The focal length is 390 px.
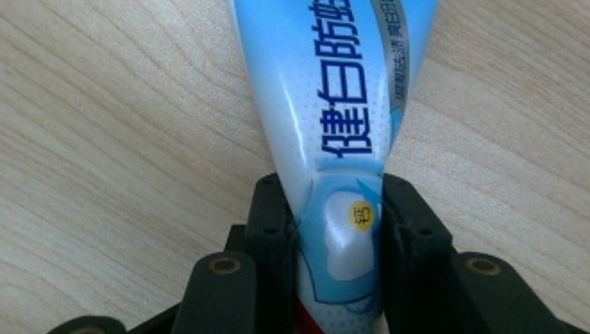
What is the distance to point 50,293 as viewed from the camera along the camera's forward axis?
0.387 feet

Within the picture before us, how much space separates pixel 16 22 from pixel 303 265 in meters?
0.11

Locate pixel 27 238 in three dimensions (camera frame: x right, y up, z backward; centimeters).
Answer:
(-8.2, -2.2, -11.8)

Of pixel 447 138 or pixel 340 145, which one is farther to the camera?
pixel 447 138

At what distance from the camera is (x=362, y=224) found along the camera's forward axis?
79mm

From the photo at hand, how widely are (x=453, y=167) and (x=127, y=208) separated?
10.0 cm

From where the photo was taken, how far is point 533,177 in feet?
0.39

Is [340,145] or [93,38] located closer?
[340,145]

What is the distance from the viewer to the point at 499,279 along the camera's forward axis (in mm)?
65

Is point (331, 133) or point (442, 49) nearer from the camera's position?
point (331, 133)

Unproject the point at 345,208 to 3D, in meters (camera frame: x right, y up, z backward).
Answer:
(0.010, -0.008, -0.079)

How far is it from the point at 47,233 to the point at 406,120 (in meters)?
0.12

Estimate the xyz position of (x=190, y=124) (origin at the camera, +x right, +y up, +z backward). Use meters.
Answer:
(-0.031, 0.013, -0.117)

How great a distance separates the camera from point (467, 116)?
11.8 centimetres

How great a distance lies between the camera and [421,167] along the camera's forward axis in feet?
0.39

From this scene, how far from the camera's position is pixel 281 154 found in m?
0.08

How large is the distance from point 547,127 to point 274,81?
0.09 meters

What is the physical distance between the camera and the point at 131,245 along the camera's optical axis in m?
0.12

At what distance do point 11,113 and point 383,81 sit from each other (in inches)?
4.33

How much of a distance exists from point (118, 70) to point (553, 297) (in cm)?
15.2

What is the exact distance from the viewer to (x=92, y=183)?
11.8 centimetres
